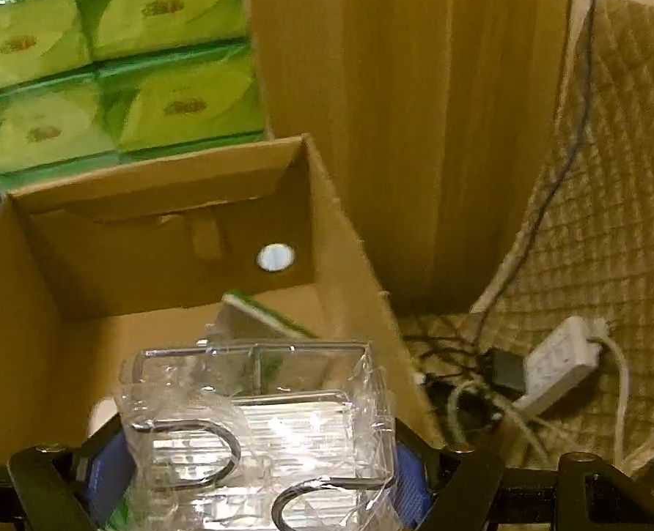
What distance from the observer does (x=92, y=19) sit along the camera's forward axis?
0.379 meters

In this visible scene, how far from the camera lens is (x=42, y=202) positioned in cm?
33.2

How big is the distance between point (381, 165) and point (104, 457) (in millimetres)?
722

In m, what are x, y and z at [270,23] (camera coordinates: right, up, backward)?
(-0.061, 0.296, -0.623)

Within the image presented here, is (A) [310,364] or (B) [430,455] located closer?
(B) [430,455]

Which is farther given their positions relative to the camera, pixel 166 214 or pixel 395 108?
pixel 395 108

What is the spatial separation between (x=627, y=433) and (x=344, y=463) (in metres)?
0.598

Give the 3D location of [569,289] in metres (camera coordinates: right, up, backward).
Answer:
(0.332, -0.029, -0.698)

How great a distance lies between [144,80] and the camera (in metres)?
0.414

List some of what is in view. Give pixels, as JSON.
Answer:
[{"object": "clear-wrapped packet", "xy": [258, 444]}]

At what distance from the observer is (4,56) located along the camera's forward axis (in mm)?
379

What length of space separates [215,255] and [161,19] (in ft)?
0.638

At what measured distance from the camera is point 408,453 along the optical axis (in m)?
0.106

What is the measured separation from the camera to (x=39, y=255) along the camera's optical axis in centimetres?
35.7

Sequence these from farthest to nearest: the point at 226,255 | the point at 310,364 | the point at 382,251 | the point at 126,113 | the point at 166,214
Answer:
1. the point at 382,251
2. the point at 126,113
3. the point at 226,255
4. the point at 166,214
5. the point at 310,364

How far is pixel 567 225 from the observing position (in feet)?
2.300

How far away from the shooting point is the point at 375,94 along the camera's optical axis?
715 mm

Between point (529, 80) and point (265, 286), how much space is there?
569 millimetres
